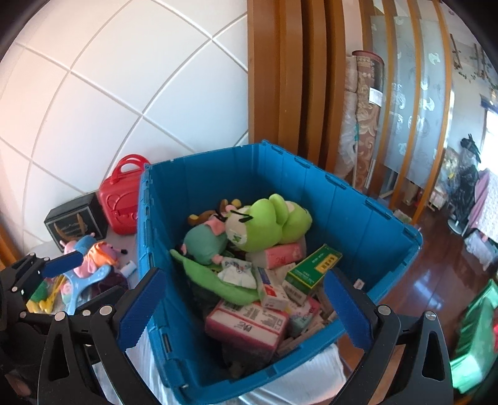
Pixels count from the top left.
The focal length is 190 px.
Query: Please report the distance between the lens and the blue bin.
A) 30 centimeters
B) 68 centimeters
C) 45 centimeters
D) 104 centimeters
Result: A
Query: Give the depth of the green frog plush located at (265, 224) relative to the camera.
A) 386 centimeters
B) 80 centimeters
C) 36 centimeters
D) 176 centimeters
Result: C
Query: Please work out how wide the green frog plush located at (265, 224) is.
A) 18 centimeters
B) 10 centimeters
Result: B
